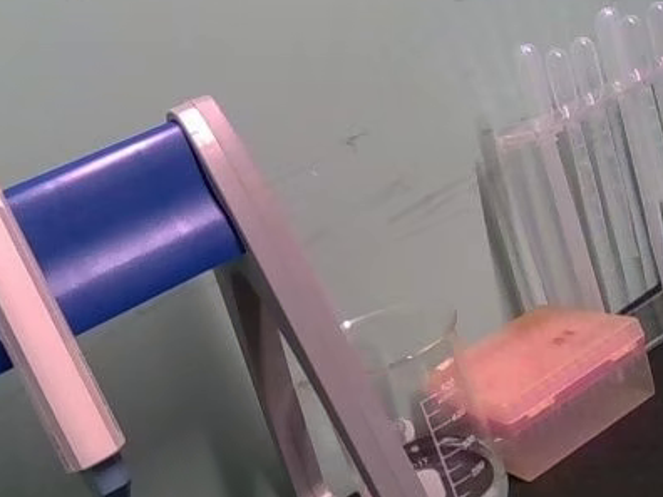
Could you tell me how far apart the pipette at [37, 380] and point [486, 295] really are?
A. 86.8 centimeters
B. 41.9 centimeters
B.

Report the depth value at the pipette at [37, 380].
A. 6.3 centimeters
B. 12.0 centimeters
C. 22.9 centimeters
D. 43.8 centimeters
C.

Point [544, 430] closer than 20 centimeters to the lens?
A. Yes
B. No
B.

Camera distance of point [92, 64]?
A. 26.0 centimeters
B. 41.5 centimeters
B.

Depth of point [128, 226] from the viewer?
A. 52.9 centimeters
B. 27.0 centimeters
B.

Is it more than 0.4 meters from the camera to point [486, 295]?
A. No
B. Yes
B.

